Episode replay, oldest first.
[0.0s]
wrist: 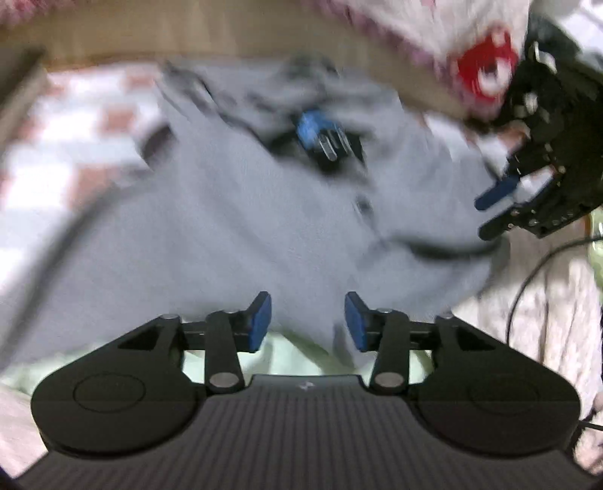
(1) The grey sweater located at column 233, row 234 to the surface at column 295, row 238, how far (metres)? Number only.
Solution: 0.068
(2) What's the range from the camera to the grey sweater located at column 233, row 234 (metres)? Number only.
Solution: 0.292
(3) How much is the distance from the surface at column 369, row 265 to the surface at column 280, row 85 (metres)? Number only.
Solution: 0.381
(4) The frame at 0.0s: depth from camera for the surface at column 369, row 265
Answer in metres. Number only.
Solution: 0.324
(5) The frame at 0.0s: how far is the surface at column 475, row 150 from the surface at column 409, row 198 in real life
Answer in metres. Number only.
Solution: 0.419
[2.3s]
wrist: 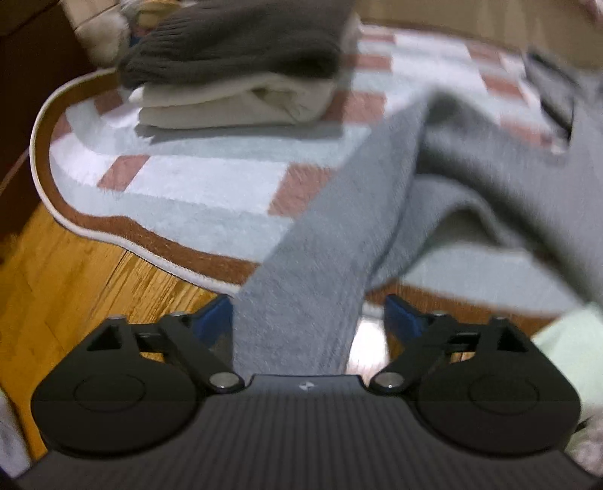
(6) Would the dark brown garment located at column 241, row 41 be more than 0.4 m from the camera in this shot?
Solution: Nope.
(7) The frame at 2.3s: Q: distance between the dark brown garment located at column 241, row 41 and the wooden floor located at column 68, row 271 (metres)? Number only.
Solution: 0.264
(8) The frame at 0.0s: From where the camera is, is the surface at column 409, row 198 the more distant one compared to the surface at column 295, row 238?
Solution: Yep.
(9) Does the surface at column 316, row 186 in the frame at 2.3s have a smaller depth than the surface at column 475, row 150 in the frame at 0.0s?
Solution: Yep.
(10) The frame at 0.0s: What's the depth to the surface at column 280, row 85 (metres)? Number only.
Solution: 0.487
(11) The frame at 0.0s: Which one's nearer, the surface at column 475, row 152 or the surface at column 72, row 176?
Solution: surface at column 72, row 176
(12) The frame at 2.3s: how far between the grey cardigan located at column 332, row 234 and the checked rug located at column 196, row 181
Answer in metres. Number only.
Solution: 0.133
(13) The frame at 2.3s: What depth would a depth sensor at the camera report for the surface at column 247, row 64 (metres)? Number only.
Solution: 0.193
